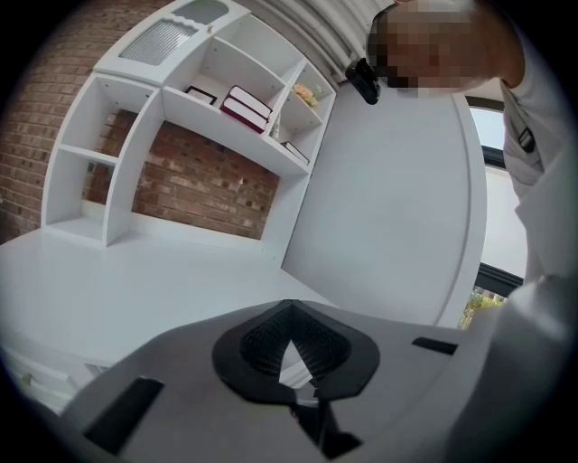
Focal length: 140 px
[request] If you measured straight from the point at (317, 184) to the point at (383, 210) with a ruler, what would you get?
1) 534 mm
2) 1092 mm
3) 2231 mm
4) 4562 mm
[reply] 1
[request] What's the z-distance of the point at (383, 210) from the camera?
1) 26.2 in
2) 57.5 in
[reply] 1
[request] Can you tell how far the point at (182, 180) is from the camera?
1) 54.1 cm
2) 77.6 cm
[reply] 1
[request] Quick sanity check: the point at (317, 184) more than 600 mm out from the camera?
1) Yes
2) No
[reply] 1
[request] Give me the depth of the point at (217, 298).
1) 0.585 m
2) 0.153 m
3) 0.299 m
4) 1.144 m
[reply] 3
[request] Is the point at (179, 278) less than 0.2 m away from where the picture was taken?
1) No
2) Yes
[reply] 1
